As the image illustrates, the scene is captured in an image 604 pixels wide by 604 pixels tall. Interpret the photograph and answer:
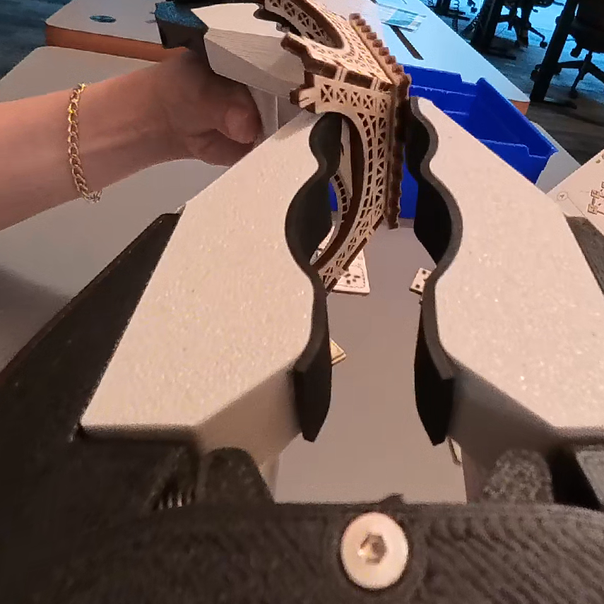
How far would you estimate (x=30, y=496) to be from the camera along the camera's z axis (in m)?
0.068

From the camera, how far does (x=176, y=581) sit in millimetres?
57

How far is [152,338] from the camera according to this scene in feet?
0.261

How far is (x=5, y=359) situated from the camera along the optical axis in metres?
0.377

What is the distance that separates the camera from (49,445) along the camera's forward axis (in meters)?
0.071

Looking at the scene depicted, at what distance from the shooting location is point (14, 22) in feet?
9.240

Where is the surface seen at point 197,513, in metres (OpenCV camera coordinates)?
(-0.009, 0.018, 0.060)

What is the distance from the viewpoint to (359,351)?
1.391 ft

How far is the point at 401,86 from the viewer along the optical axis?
126 mm

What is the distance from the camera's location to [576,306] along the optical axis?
0.251 feet
